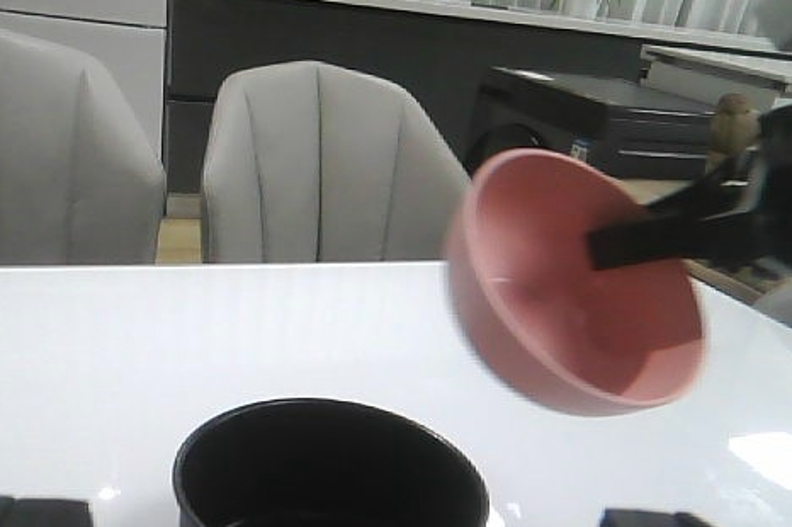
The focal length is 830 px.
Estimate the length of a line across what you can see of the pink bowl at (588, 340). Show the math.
True size ≈ 13.2 cm
Edges: (481, 168), (649, 405)
Size in the image = √((649 − 481)² + (405 − 168)²) = 291 px
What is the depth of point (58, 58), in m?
1.27
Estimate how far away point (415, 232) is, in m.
1.45
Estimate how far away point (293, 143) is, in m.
1.40
